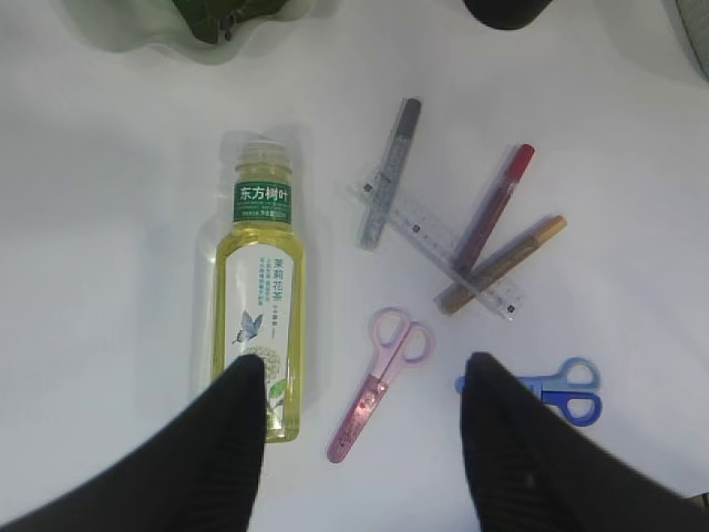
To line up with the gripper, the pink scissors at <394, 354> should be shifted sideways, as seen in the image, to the left.
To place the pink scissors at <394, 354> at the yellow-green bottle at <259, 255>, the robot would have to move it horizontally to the left in the image.
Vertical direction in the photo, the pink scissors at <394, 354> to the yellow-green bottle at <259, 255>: up.
